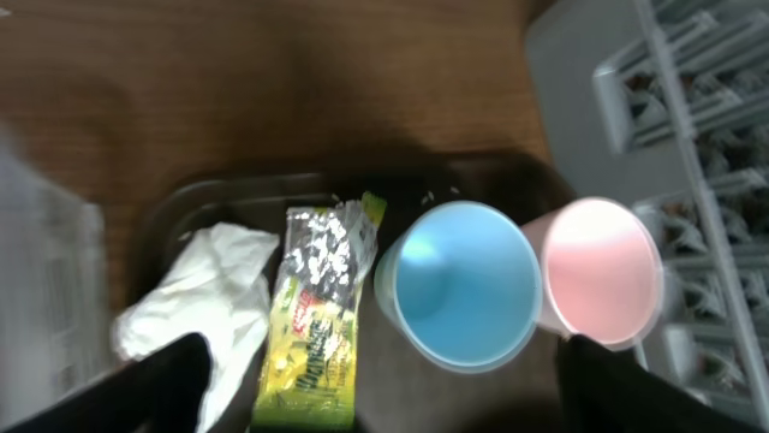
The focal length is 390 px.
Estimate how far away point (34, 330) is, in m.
0.14
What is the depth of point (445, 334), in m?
0.21
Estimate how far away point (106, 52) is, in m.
0.24
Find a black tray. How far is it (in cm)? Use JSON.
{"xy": [415, 397], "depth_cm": 25.1}
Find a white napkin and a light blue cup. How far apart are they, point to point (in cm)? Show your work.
White napkin: pixel (209, 300), depth ≈ 20.4 cm
Light blue cup: pixel (458, 283), depth ≈ 24.3 cm
Gap across the image ≈ 13.7 cm
Depth gap = 24.3 - 20.4 = 3.9 cm
Total distance = sqrt(gap across the image^2 + depth gap^2) = sqrt(13.7^2 + 3.9^2) = 14.2 cm
